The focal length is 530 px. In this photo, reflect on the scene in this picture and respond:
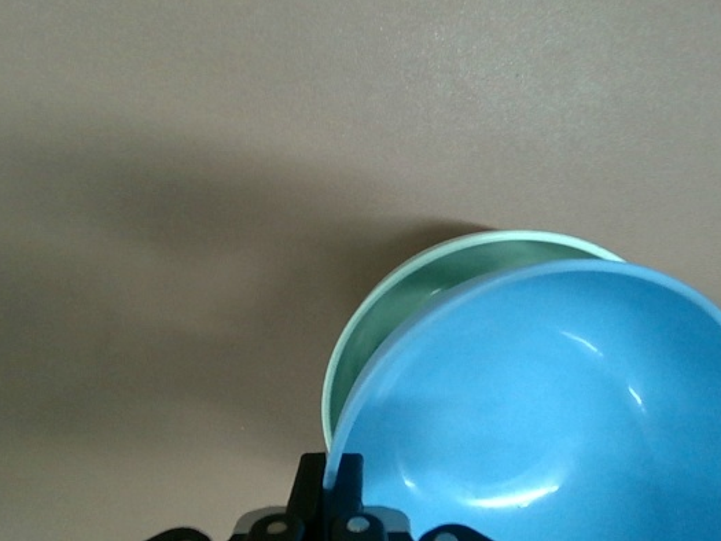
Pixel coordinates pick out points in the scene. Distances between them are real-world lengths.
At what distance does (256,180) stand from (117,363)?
0.108 meters

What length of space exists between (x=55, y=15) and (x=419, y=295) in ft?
0.569

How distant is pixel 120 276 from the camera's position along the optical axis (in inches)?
9.18

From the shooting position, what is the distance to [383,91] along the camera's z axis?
21.3 centimetres

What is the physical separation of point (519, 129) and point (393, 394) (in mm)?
123

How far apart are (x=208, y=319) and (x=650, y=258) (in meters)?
0.200

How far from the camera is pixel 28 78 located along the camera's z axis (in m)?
0.209

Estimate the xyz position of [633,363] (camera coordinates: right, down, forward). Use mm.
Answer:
(83, 28, 159)

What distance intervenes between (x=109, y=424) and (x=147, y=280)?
7.8 cm

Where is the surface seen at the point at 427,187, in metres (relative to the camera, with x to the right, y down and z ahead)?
(0.028, -0.035, 0.225)

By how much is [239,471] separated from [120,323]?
0.094 m

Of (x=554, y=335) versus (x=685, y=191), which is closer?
(x=554, y=335)

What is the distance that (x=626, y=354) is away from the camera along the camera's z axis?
0.159 meters

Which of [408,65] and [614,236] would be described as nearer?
[408,65]

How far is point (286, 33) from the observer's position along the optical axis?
0.677 ft

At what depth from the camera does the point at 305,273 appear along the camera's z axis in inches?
9.24

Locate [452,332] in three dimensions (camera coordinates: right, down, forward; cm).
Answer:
(2.8, 1.9, 16.4)

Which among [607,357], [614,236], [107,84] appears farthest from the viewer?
[614,236]

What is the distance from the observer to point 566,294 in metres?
0.155

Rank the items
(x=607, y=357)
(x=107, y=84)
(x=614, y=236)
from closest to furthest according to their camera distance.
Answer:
(x=607, y=357) < (x=107, y=84) < (x=614, y=236)

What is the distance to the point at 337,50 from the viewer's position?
0.209 metres

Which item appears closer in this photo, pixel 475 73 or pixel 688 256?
pixel 475 73

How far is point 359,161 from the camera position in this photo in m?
0.221
